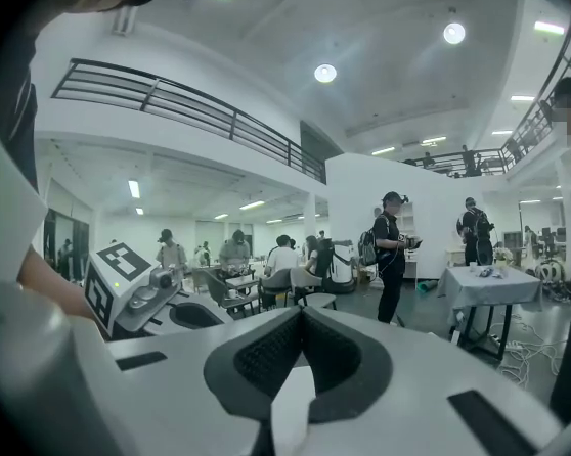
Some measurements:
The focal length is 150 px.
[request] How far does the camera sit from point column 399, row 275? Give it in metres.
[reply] around 1.38 meters
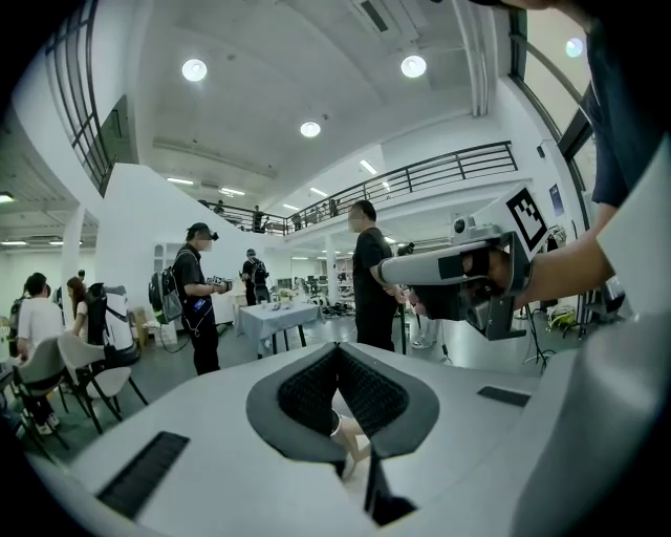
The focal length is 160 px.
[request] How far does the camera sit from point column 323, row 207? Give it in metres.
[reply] around 5.84 meters
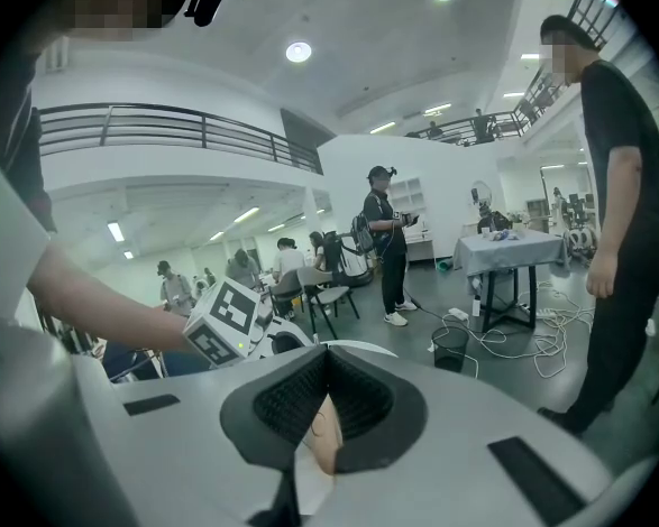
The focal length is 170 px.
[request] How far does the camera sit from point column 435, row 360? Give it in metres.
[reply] around 1.14 meters
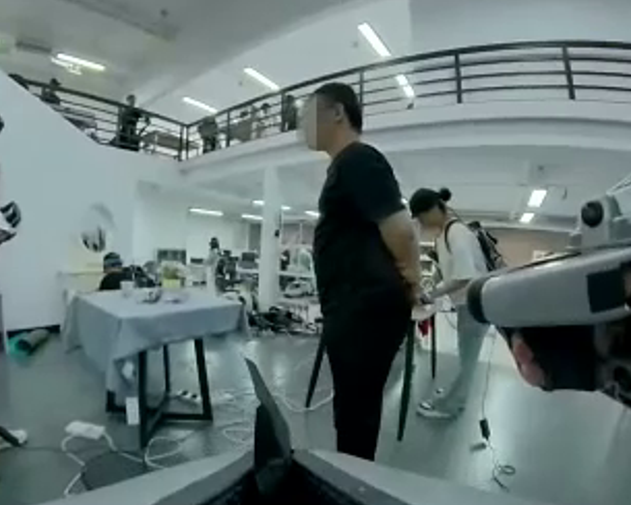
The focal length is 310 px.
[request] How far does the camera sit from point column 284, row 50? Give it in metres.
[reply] around 6.37 meters
